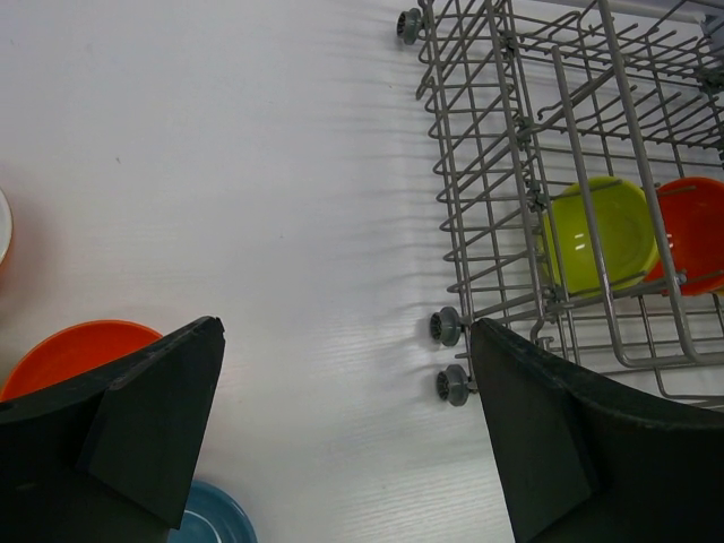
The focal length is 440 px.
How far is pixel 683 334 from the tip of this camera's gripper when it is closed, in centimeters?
15.1

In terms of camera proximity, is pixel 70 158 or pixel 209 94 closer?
pixel 70 158

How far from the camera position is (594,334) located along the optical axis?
43.7 cm

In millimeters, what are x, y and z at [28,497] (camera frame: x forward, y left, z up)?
(65, 50, -33)

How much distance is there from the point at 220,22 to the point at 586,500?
497 mm

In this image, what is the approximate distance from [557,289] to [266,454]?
0.30 m

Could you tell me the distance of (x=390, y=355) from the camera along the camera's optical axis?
395mm

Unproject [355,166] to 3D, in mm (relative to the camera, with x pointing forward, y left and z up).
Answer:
(434, 9, 109)

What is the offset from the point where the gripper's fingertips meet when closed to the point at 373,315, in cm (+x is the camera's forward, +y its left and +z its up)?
(25.1, -1.4, -1.7)

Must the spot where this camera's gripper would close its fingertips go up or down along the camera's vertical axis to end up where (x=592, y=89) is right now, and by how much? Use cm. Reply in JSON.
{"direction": "up", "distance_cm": 12.0}

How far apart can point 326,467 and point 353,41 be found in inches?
16.74

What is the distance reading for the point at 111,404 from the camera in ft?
0.28

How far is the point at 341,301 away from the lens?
0.40m

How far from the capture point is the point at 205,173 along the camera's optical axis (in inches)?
15.34

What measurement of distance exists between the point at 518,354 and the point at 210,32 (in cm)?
45.3

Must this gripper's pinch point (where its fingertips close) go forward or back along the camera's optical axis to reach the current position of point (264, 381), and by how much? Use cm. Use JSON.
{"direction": "forward", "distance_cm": 21.0}

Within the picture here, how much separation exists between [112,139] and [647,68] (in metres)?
0.61

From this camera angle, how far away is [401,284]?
41.6 cm

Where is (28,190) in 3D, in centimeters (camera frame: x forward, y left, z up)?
(34.5, 26.5, 6.9)

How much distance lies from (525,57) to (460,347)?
346 mm

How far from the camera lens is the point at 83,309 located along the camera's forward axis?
1.097ft

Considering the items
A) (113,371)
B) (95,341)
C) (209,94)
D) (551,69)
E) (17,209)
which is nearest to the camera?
(113,371)

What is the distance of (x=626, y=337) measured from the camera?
0.44 metres

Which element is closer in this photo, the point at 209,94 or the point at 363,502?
the point at 363,502

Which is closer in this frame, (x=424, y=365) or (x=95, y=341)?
(x=95, y=341)

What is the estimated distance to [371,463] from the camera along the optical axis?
36.5 centimetres

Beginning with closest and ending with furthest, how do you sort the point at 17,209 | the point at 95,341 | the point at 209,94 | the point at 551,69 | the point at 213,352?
the point at 213,352, the point at 95,341, the point at 17,209, the point at 209,94, the point at 551,69
